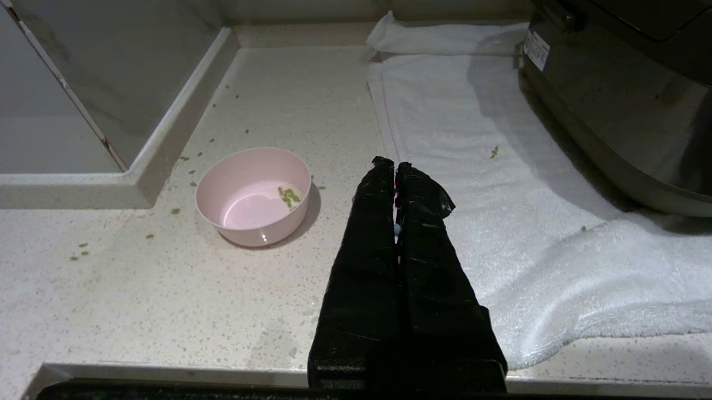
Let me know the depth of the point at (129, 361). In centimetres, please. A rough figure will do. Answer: 31 cm.
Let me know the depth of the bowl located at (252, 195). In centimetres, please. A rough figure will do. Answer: 42 cm.
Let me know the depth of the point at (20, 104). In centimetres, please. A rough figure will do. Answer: 34 cm.
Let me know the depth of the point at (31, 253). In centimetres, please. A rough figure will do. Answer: 39 cm.
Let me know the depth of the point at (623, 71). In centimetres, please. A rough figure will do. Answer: 32 cm.
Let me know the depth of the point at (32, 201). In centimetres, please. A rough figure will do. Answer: 43 cm.
